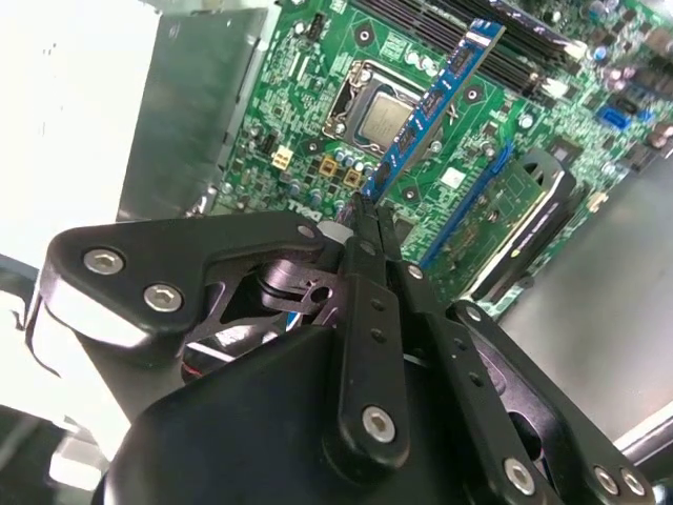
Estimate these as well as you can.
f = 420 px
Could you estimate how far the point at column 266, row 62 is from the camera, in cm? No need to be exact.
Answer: 26
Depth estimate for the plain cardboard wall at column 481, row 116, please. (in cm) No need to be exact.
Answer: plain cardboard wall not found
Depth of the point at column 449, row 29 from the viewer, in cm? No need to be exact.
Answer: 24
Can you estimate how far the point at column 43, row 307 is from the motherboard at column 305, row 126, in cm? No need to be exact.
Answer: 22
